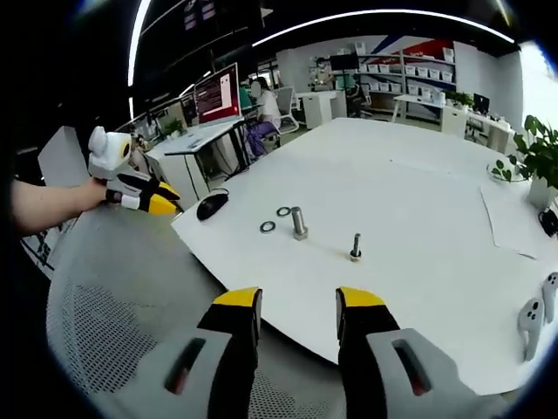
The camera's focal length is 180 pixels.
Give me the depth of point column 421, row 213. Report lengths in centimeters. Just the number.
34.5
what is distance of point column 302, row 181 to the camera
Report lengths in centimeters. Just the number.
54.1
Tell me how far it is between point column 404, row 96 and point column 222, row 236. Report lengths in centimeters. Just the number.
363.7
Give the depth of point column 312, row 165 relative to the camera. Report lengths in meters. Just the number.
0.611
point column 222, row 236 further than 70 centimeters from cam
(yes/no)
no
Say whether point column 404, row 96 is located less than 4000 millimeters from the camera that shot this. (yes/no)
yes
